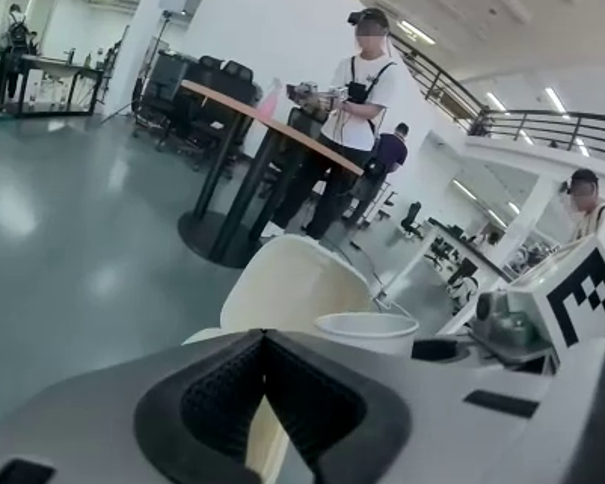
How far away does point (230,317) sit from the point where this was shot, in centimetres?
about 35.6 centimetres
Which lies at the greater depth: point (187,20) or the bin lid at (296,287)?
point (187,20)
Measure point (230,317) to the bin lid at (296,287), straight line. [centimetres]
about 12.7 centimetres
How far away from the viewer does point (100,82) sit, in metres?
about 1.521 metres
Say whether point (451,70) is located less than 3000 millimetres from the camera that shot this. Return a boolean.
false
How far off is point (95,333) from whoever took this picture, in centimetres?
about 51.4 centimetres
